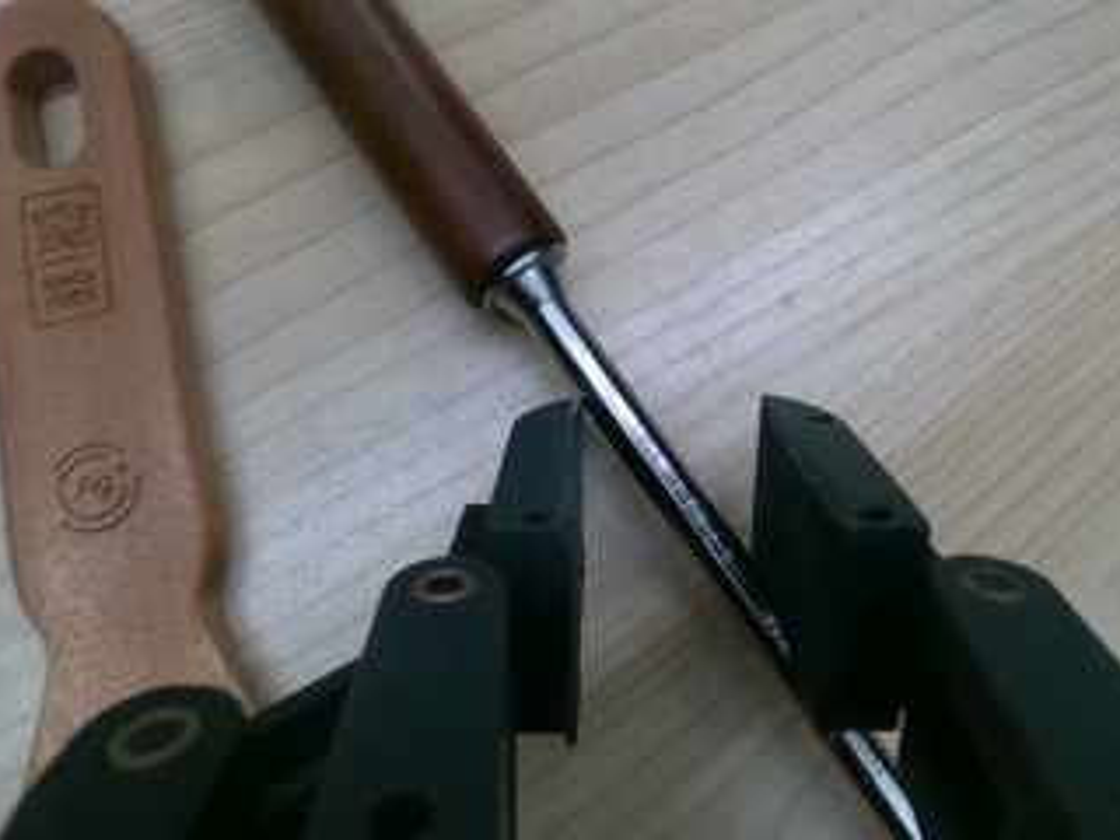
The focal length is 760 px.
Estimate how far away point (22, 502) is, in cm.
9.9
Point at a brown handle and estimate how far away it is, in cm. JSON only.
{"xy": [481, 218], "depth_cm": 10.4}
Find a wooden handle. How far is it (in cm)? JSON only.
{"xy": [113, 533], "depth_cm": 9.9}
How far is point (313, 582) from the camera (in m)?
0.108
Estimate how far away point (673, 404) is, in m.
0.117
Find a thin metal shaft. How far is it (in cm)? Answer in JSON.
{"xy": [526, 295], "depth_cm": 9.7}
